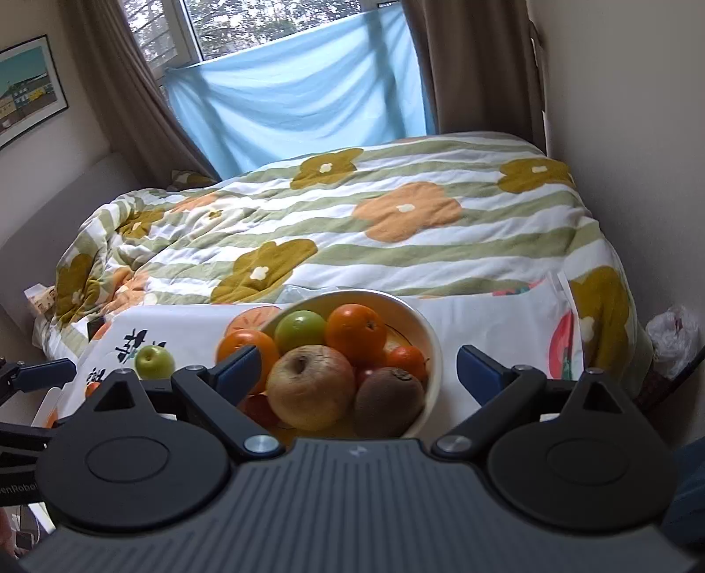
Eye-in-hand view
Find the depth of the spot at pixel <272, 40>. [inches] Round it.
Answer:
49
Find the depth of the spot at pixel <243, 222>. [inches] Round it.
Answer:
42
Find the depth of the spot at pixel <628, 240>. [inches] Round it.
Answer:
27
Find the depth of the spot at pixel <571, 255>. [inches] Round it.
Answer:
22
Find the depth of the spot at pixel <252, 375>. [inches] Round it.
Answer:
5
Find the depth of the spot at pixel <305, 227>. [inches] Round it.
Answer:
36
